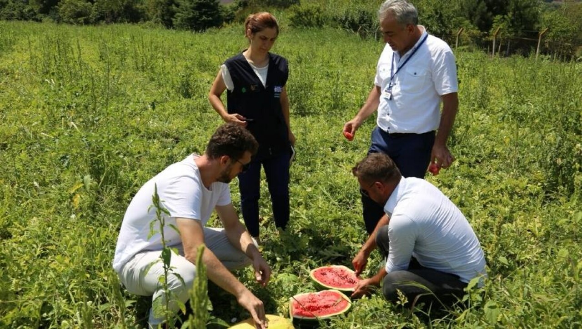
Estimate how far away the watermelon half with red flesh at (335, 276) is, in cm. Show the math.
Edges: (310, 271), (359, 281)
Real size: about 38.5 cm
Apparent size = sqrt((359 - 310)^2 + (281 - 271)^2) = 50 px
Focal length: about 450 px
Distance = focal length * real size / apparent size = 450 * 38.5 / 50 = 346.5 cm
